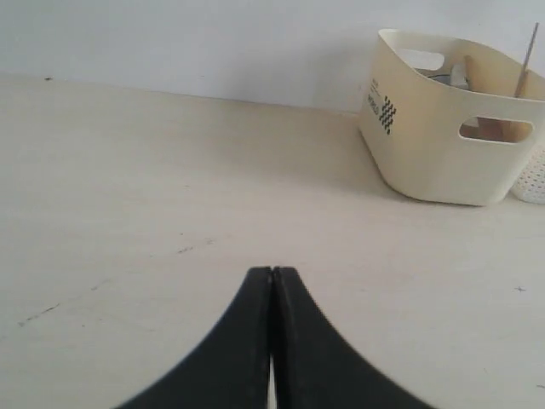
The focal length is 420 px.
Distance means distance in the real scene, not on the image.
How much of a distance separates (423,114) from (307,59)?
25.1 centimetres

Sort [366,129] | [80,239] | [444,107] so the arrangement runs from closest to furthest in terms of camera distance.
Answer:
1. [80,239]
2. [444,107]
3. [366,129]

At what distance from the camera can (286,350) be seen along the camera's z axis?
0.08 meters

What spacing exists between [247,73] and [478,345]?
0.47 metres

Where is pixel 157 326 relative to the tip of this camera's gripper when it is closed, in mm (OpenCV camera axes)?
(-84, 71, 189)

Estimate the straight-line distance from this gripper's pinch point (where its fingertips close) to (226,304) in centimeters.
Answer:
22.4

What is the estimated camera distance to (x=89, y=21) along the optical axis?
589mm

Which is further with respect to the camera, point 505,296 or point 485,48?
point 485,48

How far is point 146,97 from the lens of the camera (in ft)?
2.06

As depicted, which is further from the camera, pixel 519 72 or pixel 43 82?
pixel 43 82

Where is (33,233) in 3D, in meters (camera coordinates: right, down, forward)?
(-0.206, 0.041, 0.368)

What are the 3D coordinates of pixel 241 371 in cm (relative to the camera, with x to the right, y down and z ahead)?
(-0.5, 3.0, 6.9)

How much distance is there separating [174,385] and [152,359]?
24.9 cm

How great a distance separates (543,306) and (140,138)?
0.47 m

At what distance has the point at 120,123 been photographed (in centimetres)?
55.2

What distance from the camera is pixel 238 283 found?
351 millimetres

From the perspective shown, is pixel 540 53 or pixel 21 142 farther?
pixel 540 53

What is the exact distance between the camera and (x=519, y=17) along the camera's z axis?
620 millimetres

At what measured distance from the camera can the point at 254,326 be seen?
0.08 meters

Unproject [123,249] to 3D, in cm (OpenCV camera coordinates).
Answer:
(-12.8, 5.6, 36.7)

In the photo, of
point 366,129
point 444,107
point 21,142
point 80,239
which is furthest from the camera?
point 366,129

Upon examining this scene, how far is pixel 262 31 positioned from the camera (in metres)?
0.61

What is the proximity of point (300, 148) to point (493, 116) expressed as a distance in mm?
233

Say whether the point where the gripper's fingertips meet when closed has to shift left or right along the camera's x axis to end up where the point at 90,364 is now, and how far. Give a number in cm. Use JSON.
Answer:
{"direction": "left", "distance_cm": 12.0}

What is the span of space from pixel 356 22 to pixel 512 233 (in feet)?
1.16

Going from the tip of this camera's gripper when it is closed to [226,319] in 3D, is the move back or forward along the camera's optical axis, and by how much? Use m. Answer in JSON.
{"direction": "back", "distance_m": 0.033}

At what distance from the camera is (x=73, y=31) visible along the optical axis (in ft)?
1.95
